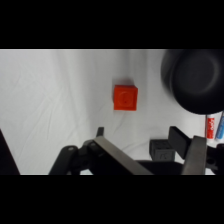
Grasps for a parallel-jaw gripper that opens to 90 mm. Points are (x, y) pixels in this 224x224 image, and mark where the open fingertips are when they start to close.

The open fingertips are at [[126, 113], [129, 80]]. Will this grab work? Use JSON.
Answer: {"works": true}

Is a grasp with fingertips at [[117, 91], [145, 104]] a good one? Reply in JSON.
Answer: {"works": false, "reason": "finger_hits_object"}

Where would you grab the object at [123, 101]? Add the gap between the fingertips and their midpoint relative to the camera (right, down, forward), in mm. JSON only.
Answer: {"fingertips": [[109, 97], [139, 97]], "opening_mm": 79, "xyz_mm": [32, -42, 321]}

